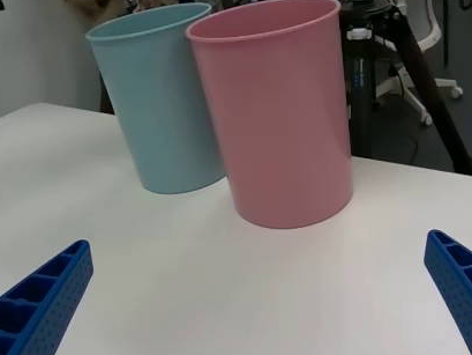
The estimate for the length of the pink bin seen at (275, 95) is 0.267 meters.
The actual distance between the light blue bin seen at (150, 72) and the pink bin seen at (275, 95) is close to 0.175 meters.
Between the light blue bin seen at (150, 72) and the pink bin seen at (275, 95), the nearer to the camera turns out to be the pink bin.
